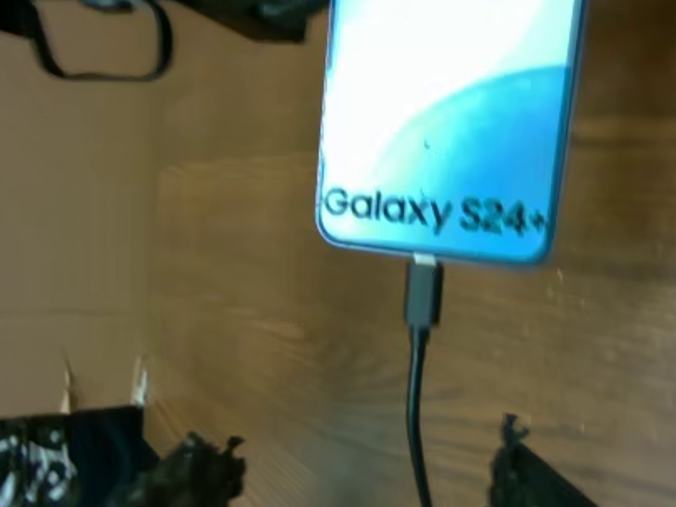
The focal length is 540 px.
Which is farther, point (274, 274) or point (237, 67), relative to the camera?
point (237, 67)

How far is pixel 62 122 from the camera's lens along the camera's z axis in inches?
31.26

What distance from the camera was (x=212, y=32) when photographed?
0.72 meters

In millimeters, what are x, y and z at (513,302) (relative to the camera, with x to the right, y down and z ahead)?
(103, 29, 313)

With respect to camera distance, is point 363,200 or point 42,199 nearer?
point 363,200

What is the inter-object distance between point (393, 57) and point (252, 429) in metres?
0.48

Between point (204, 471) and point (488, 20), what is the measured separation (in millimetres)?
145

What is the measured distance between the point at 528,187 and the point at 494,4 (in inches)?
2.17

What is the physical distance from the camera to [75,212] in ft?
2.65

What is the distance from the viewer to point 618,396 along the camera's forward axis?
0.850 feet

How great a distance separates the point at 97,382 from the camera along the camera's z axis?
835mm

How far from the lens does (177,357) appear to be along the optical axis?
76.8cm

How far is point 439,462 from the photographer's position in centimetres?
35.3

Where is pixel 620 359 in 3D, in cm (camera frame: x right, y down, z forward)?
(14.1, 5.3, 26.0)

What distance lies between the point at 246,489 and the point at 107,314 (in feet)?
1.30

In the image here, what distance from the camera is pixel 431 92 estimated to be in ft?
0.55

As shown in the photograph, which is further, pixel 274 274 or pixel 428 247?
pixel 274 274

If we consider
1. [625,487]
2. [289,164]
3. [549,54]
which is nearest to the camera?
[549,54]

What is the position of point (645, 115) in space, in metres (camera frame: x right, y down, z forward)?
(0.150, -0.067, 0.257)

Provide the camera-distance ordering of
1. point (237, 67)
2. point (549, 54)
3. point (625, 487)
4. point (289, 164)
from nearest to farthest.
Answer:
point (549, 54) < point (625, 487) < point (289, 164) < point (237, 67)

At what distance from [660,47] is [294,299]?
14.04 inches

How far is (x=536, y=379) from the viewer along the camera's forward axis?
0.976 ft

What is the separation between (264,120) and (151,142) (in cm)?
35.2
